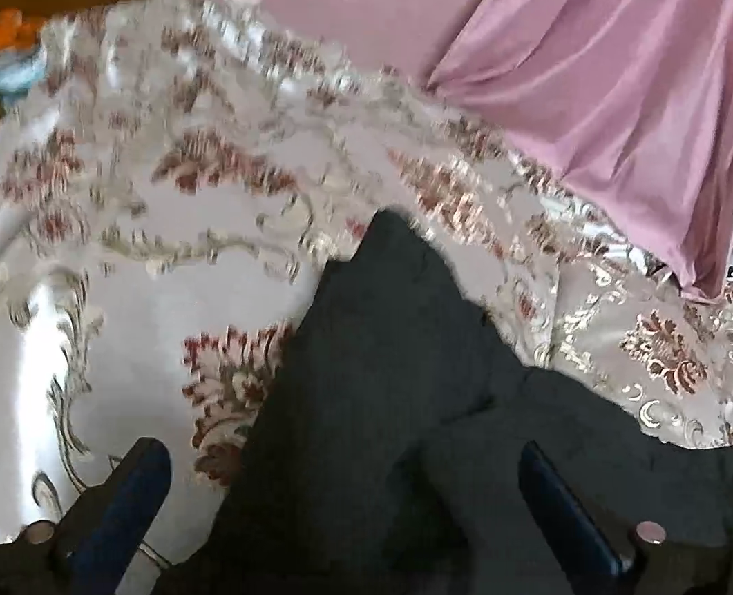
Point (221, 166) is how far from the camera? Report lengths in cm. 38.7 cm.
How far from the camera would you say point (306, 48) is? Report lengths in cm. 87.6 cm.
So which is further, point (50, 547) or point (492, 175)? Point (492, 175).
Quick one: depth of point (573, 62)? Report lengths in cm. 89.7 cm.
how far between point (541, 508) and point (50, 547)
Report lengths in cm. 11.2 cm.
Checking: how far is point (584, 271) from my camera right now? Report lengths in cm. 63.6 cm.
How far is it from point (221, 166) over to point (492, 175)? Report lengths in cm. 55.2 cm.
